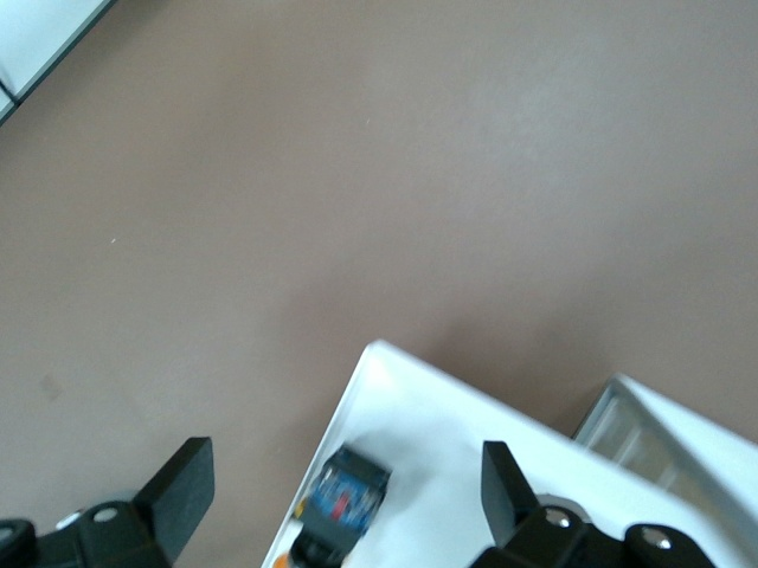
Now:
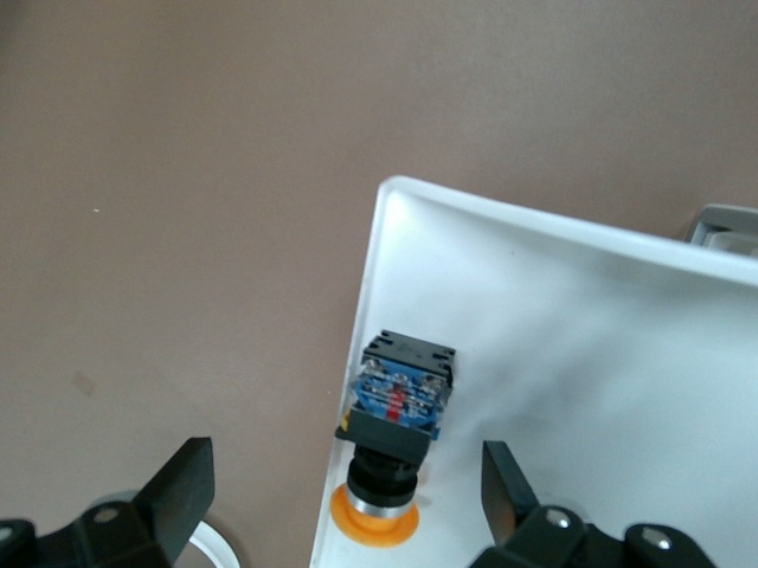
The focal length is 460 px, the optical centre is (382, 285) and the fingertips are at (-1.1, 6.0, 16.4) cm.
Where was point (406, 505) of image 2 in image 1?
out of view
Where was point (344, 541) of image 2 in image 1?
out of view
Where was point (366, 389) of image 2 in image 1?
[322, 490]
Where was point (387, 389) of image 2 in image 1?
[338, 493]
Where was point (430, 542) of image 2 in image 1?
out of view
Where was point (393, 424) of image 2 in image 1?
[334, 522]
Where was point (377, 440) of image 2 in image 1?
[319, 531]
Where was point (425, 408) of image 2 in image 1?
[361, 514]
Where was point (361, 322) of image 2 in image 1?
[331, 436]
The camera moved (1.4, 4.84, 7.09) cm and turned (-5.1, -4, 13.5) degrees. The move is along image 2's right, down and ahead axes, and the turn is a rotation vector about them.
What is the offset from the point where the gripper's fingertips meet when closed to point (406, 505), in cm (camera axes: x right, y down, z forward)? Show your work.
Match in image 1: out of view, so can't triangulate
Depth ≈ 18.6 cm
Right of the camera = (x - centre x) * depth / focal length = (406 - 382) * 18.6 / 460 = 1.0 cm
Down from the camera = (y - centre y) * depth / focal length = (505 - 285) * 18.6 / 460 = 8.9 cm
Offset = (right, down, depth) - fingertips = (1.0, 8.9, 18.6) - (-1.1, 6.0, 16.4) = (2.1, 2.9, 2.2) cm
If I closed now, would that point be between the fingertips? no
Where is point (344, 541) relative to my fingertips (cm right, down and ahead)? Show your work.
Match in image 1: out of view, so can't triangulate
Depth ≈ 23.0 cm
Right of the camera = (x - centre x) * depth / focal length = (344 - 382) * 23.0 / 460 = -1.9 cm
Down from the camera = (y - centre y) * depth / focal length = (541 - 285) * 23.0 / 460 = 12.8 cm
Offset = (right, down, depth) - fingertips = (-1.9, 12.8, 23.0) - (-1.1, 6.0, 16.4) = (-0.8, 6.8, 6.6) cm
If I closed now, would that point be between the fingertips? no
